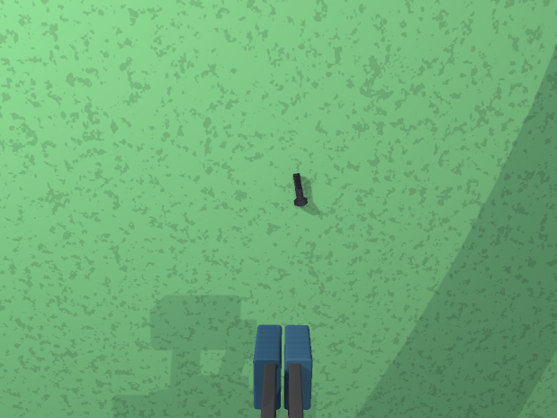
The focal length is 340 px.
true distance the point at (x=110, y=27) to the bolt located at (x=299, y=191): 17.5 cm
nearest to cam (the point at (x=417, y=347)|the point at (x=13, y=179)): The point at (x=13, y=179)
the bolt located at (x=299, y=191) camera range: 26.6 cm
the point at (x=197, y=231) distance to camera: 28.1 cm
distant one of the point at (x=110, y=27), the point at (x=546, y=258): The point at (x=546, y=258)
